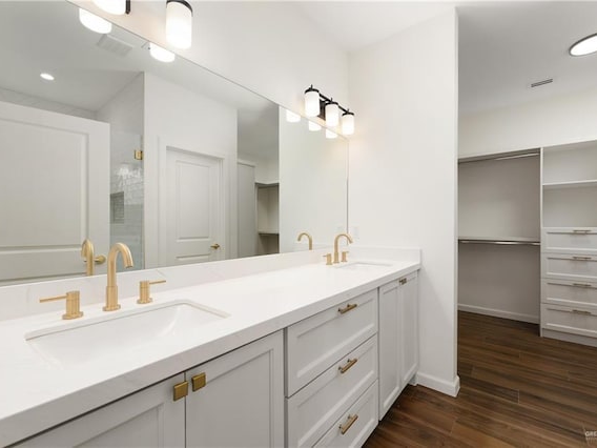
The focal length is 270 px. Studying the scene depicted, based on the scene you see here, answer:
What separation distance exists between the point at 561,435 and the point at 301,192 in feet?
6.86

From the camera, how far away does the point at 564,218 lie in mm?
2925

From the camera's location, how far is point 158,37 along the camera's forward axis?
47.4 inches

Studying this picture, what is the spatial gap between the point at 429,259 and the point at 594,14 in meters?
2.09

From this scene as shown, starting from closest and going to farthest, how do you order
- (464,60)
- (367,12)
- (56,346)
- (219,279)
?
(56,346), (219,279), (367,12), (464,60)

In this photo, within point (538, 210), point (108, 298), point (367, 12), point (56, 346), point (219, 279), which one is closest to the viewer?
point (56, 346)

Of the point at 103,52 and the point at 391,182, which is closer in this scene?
the point at 103,52

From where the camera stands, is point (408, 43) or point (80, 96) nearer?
point (80, 96)

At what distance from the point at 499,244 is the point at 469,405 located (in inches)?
92.9

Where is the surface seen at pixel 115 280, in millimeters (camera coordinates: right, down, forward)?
(-617, 190, 937)

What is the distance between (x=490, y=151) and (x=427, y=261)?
7.12ft

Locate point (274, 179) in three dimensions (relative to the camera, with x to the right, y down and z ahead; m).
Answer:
(-0.15, -0.29, 1.78)

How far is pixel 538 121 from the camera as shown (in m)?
3.06

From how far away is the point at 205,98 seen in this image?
140 cm

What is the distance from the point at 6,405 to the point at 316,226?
1.86 meters

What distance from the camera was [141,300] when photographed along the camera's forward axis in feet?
3.32

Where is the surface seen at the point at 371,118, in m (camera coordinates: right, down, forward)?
(0.63, -0.90, 2.27)

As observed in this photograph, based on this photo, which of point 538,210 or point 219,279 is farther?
point 538,210

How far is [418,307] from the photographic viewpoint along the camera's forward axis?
6.44ft

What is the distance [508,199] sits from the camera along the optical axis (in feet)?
10.7

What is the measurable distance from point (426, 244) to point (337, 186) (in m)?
0.87

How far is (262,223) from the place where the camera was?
168 cm

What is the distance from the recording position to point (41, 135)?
0.92 m
